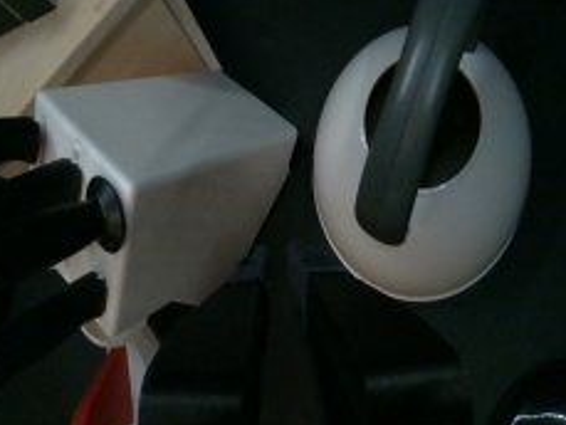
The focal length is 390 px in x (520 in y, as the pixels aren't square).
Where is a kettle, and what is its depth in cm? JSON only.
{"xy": [426, 149], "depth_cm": 14.5}
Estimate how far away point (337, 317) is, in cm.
9.1
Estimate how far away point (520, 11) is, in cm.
24.8
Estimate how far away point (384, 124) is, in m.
0.149
